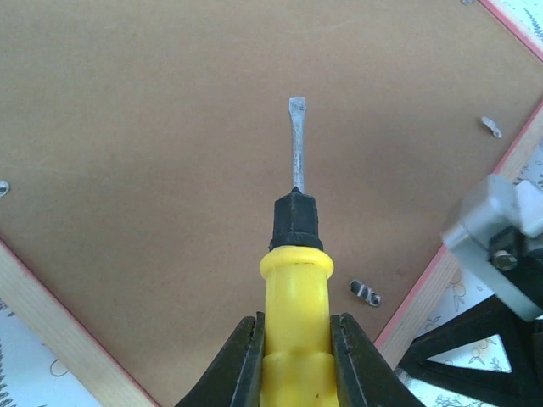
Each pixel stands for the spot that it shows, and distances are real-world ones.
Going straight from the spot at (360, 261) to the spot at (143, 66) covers 0.18 m.
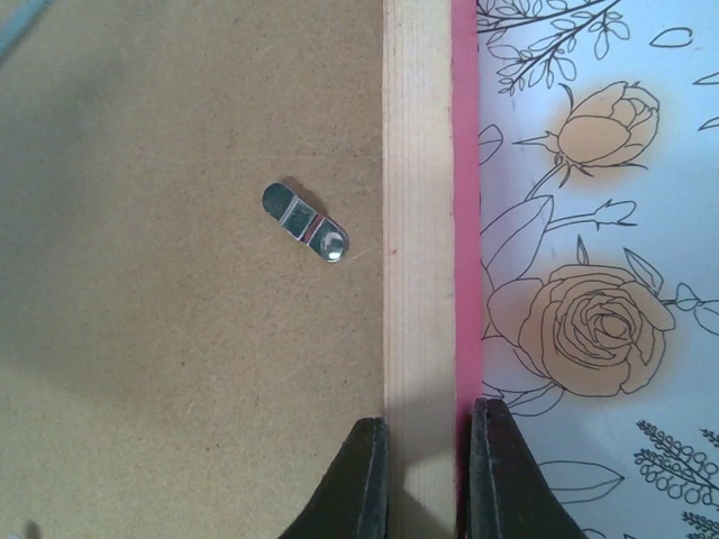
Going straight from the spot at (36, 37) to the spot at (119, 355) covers 0.11 m.
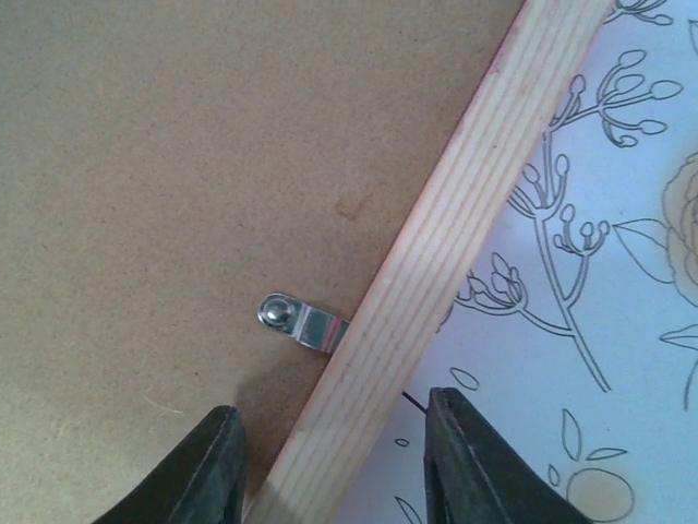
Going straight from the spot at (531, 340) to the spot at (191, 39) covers 0.10 m.
